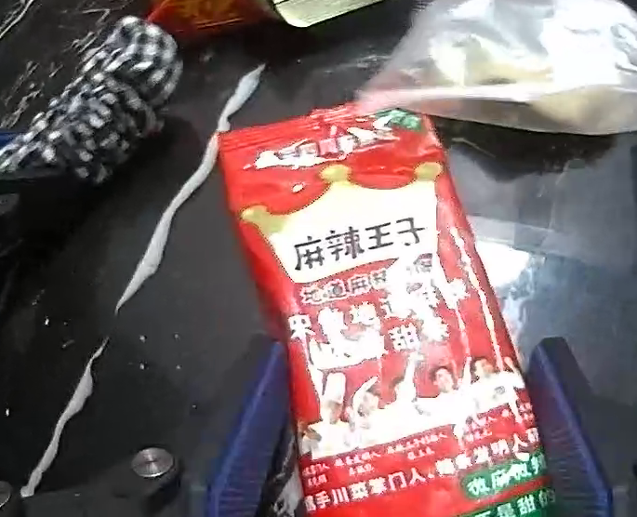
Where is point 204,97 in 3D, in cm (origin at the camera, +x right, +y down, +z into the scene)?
(-3.8, -5.1, 17.9)

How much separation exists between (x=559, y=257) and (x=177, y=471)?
104 mm

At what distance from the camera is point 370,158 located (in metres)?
0.144

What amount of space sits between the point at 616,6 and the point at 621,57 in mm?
20

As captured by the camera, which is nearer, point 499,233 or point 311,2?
point 499,233

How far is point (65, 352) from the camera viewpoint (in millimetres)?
141

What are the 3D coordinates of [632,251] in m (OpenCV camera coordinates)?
(0.081, 0.000, 0.133)

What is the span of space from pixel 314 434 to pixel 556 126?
98 millimetres

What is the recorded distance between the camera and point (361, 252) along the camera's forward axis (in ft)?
0.426

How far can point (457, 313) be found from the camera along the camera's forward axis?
120mm

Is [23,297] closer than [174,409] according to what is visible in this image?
No

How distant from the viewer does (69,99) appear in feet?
0.511

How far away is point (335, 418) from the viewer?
111 mm

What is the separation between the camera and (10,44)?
21.5 cm

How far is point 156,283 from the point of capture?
148 mm

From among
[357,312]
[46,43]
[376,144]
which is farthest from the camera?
[46,43]

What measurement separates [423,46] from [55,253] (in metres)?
0.121

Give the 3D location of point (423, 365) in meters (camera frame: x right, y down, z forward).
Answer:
(0.021, 0.022, 0.115)

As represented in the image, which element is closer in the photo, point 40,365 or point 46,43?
point 40,365

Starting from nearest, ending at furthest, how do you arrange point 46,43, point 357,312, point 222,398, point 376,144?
point 222,398 → point 357,312 → point 376,144 → point 46,43

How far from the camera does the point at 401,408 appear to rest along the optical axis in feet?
0.363

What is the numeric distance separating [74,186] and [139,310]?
0.042 m

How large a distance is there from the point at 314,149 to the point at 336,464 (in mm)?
80
